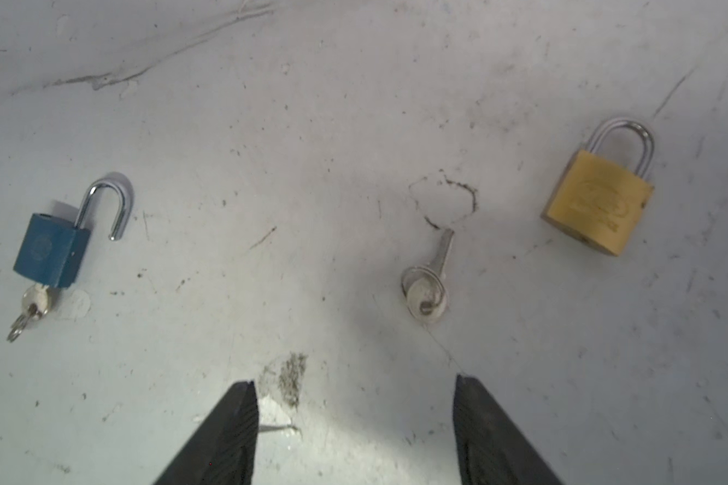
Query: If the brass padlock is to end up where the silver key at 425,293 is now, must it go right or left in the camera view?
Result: left
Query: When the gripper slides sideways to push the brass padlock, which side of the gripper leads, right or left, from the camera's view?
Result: right
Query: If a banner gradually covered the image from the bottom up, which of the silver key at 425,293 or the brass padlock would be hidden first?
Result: the silver key
